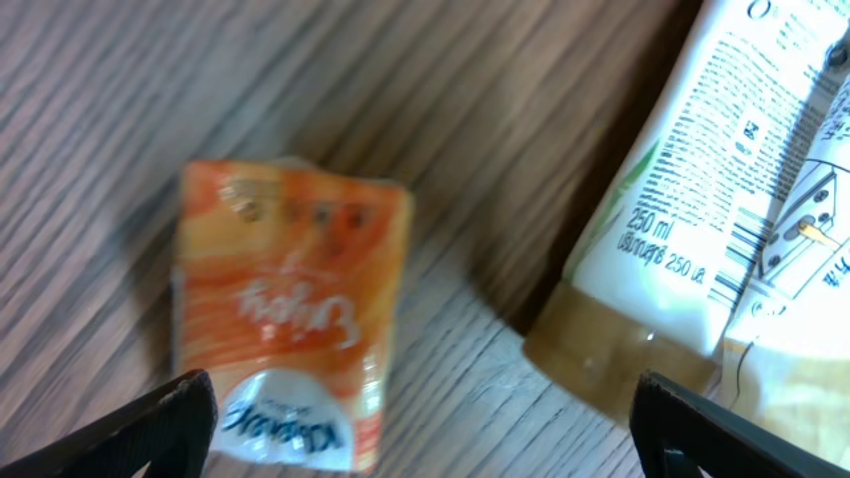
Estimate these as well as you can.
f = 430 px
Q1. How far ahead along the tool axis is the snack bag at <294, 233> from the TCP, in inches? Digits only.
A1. 1

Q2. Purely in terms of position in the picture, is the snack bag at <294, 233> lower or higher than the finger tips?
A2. higher

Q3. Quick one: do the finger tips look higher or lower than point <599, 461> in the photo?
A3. higher

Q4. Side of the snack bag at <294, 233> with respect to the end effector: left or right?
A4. left

